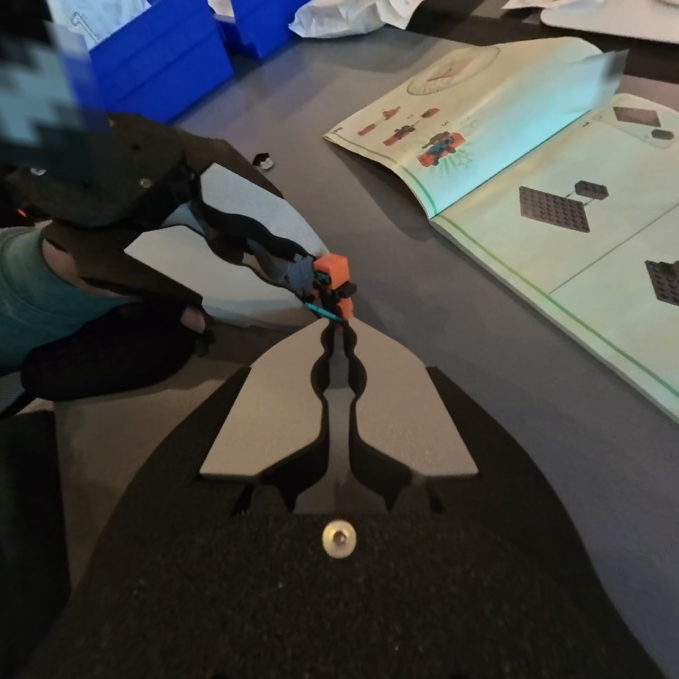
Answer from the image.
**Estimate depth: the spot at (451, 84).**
0.265 m

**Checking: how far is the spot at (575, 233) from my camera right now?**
0.187 m

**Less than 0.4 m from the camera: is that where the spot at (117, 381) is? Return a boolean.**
true

